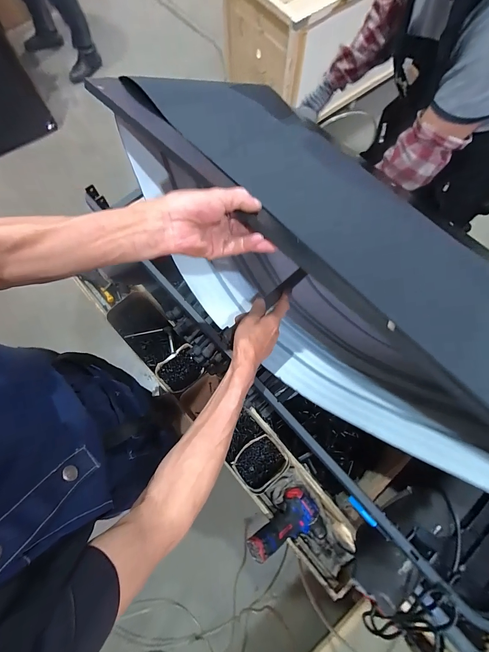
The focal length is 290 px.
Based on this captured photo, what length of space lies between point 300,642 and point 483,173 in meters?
1.707

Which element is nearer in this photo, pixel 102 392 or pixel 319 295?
pixel 102 392

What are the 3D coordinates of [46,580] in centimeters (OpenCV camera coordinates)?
(-14.5, 18.8, 20.2)

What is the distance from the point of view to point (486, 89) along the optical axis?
55.0 centimetres

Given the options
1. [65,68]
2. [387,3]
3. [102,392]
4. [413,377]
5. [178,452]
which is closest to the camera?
[178,452]

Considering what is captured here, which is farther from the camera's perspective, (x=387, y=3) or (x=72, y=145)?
(x=72, y=145)

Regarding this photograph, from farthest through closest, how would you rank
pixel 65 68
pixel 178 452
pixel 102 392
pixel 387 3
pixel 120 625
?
1. pixel 65 68
2. pixel 120 625
3. pixel 387 3
4. pixel 102 392
5. pixel 178 452

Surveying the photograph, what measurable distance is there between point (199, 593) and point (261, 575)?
277 mm

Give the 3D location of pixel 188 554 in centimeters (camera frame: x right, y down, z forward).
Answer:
(-24.4, 100.8, 121.4)

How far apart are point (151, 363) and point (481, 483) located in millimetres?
716

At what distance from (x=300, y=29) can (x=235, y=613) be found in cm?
237.5

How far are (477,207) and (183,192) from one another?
958mm

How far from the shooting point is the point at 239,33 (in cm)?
156.1

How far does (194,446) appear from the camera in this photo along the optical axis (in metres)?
0.373

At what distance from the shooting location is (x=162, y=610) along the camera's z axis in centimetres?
113.1

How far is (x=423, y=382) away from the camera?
1.844ft

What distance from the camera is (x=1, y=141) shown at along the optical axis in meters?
1.880

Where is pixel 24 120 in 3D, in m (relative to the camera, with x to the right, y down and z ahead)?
(-1.309, -1.204, 1.826)

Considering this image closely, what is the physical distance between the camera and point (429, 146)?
65.5 cm

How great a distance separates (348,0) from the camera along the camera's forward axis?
1.369 meters

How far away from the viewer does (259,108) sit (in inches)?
24.73

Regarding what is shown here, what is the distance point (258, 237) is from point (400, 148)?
0.554 meters
